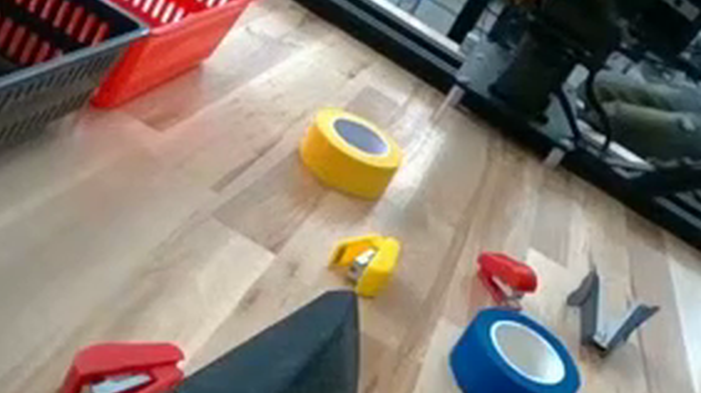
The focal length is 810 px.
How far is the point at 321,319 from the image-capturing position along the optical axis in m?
0.096

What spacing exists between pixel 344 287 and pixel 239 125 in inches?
5.71

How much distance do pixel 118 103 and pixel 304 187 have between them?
0.363 ft

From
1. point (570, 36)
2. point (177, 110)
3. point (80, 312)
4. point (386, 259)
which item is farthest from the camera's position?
point (570, 36)

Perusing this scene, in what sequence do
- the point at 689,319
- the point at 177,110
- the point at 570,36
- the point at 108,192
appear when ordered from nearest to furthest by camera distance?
the point at 108,192 < the point at 177,110 < the point at 689,319 < the point at 570,36

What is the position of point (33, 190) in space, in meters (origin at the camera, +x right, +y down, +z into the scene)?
(-0.134, -0.002, 0.371)

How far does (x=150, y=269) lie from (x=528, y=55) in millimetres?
467

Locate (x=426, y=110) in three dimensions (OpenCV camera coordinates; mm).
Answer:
(67, -73, 690)

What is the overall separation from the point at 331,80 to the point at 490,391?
33.5 centimetres

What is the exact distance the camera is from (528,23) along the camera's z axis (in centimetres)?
71.3

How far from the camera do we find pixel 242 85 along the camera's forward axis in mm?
561

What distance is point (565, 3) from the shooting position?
0.679 m

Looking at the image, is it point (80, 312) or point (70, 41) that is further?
point (70, 41)

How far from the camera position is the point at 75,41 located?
1.368ft

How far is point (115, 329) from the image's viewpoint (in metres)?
0.323

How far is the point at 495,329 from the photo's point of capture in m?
0.404

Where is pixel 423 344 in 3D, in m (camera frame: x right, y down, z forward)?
(0.038, 0.075, 0.407)

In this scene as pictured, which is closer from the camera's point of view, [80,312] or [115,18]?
[80,312]

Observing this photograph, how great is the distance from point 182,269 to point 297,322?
284 millimetres

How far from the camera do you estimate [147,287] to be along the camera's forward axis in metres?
0.352

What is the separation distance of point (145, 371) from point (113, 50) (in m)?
0.166

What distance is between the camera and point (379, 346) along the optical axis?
389 mm
